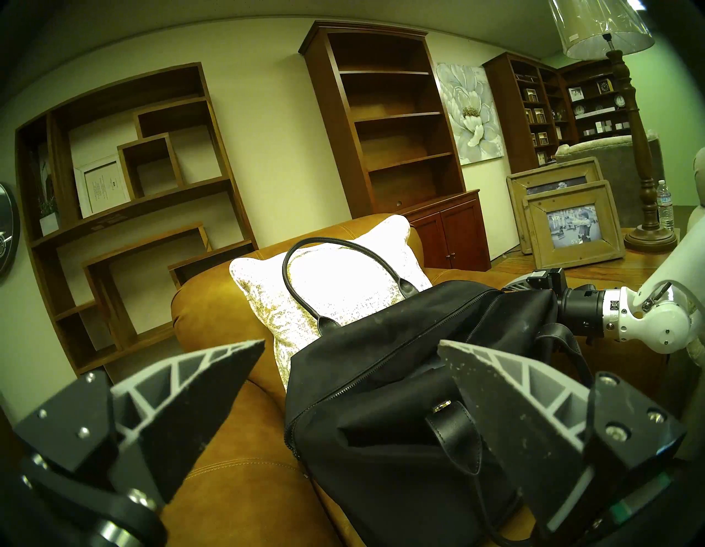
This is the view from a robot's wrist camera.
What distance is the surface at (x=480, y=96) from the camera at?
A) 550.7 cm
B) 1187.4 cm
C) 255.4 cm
C
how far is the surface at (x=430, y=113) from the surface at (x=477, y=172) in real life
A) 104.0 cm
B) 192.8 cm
A
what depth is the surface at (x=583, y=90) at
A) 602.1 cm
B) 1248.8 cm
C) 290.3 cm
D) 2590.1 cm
C
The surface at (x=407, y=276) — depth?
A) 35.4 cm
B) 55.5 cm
B
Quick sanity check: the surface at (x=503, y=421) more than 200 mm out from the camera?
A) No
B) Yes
A
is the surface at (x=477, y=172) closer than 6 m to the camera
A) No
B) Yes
B
